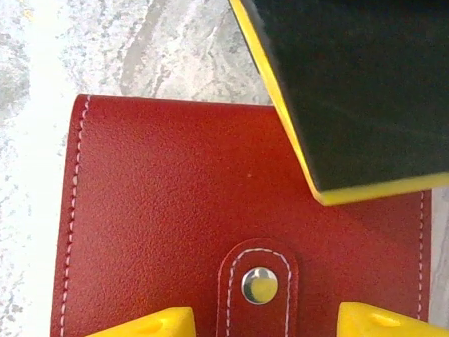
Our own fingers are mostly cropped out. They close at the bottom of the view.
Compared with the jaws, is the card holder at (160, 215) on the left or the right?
left

